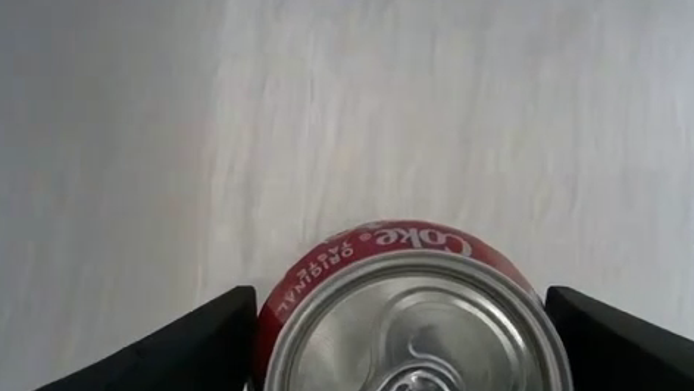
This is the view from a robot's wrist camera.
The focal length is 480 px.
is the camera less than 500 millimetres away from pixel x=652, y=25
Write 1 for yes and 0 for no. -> 1
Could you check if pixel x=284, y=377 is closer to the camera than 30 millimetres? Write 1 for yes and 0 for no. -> 0
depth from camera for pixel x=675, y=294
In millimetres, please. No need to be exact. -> Depth: 208 millimetres.
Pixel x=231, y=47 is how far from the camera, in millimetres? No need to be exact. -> The depth is 214 millimetres.
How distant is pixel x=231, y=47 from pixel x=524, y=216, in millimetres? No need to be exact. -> approx 149 millimetres
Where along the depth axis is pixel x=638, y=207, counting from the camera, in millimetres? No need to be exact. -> It's 213 millimetres away.
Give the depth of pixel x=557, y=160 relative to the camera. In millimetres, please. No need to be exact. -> I'd estimate 214 millimetres.
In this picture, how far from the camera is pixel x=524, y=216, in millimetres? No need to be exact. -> 209 millimetres, roughly.
